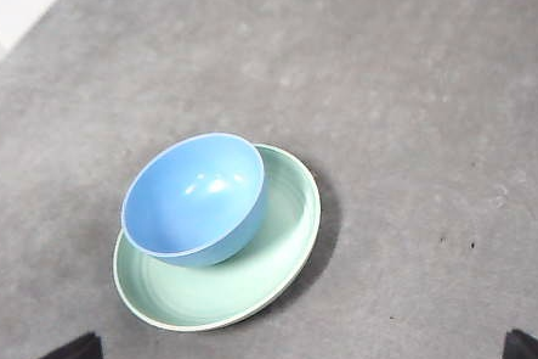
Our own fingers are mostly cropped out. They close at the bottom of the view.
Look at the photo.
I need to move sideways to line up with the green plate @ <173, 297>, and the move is 11.5 centimetres left.
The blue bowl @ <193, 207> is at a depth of 52.2 centimetres.
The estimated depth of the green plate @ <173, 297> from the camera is 48.7 centimetres.
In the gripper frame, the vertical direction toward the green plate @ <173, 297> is down.
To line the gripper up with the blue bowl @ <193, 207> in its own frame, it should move 10.4 centimetres left and 10.8 centimetres down.
